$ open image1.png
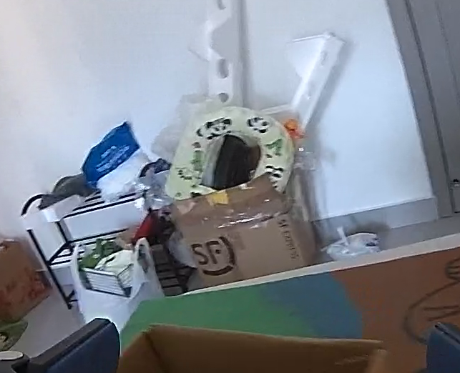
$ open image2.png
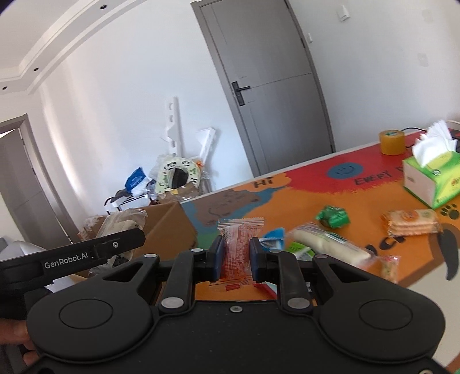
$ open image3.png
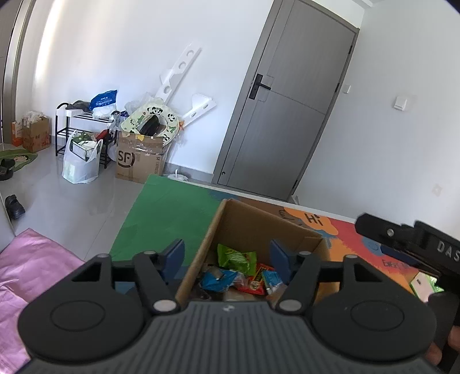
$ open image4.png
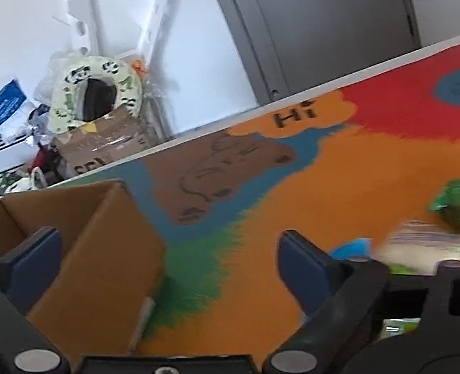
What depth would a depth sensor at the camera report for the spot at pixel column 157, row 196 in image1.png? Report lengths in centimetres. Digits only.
179
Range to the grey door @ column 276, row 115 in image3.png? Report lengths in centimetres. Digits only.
181
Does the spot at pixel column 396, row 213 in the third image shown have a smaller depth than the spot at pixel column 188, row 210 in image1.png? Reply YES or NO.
YES
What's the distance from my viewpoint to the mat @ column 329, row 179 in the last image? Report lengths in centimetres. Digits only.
41
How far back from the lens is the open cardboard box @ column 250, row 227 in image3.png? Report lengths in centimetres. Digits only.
30
